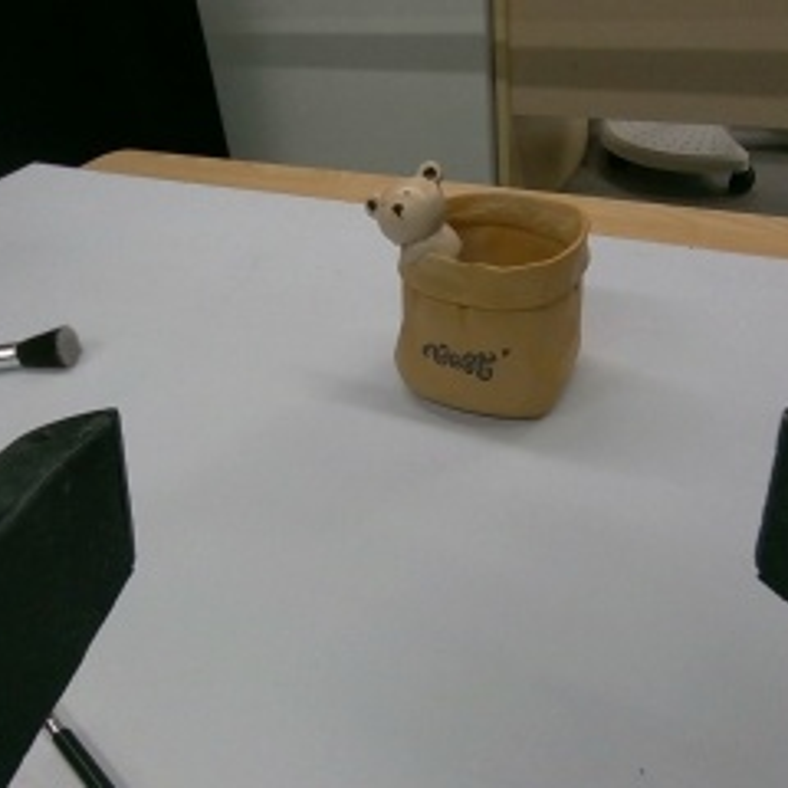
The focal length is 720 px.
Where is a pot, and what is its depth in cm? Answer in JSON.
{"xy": [490, 310], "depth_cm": 27.7}
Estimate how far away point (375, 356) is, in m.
0.363
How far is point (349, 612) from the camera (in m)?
0.245
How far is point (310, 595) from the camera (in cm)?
25.2
